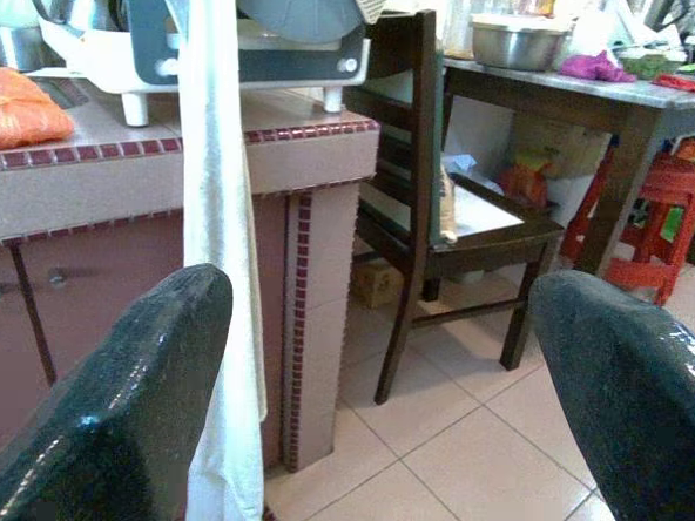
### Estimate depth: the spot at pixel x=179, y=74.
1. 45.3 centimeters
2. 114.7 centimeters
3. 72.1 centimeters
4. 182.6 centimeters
1

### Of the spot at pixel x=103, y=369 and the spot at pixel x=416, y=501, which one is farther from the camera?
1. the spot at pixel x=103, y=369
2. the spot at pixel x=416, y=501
2

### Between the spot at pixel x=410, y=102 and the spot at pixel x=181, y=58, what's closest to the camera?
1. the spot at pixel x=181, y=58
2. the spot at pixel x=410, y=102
1

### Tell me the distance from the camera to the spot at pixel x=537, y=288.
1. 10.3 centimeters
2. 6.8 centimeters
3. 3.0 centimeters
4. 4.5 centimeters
1

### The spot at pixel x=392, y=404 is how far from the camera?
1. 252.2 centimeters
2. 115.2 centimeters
2

